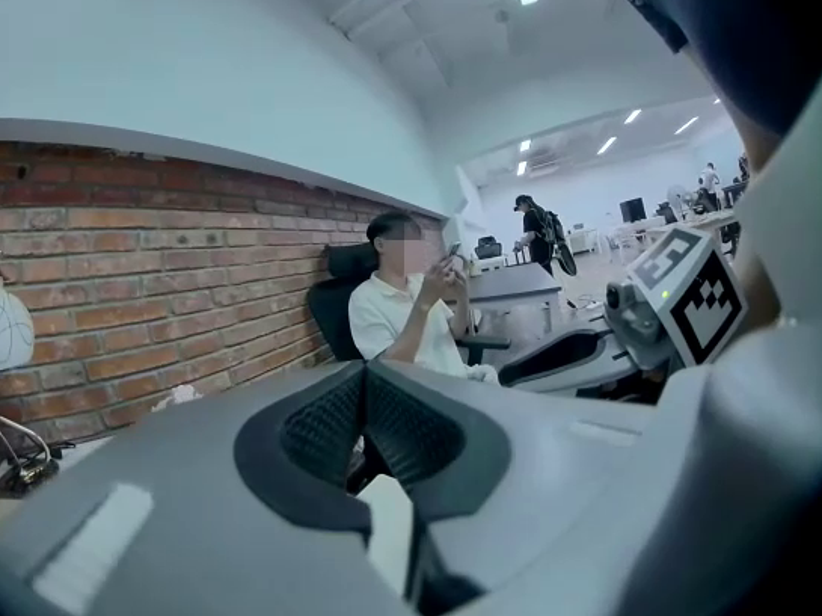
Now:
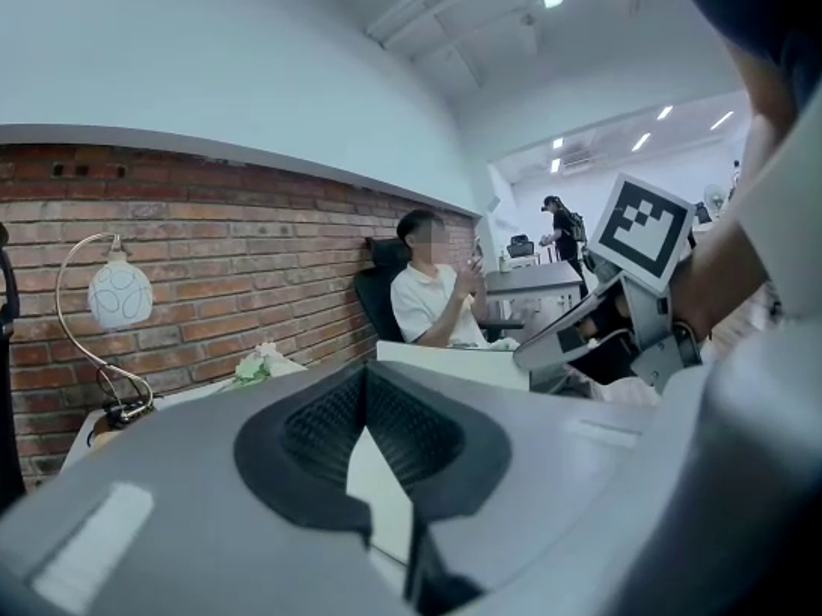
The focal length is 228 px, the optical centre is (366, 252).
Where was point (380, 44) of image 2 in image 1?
[345, 35]
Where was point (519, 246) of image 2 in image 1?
[487, 248]
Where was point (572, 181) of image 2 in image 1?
[538, 184]
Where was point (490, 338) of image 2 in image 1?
[469, 359]
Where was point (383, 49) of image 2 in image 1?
[348, 40]
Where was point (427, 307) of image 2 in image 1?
[390, 322]
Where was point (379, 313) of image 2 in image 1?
[336, 332]
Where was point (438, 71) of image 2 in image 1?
[407, 68]
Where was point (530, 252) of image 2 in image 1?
[497, 253]
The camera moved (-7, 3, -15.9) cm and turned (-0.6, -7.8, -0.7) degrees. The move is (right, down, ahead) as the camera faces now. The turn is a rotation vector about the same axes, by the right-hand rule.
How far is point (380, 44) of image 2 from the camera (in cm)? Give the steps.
Same point in image 1: (345, 35)
Lens distortion: too large to triangulate
Estimated depth: about 153.1 cm
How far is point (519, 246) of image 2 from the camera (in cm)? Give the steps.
Same point in image 1: (487, 248)
Lens distortion: too large to triangulate
Estimated depth: about 373.0 cm
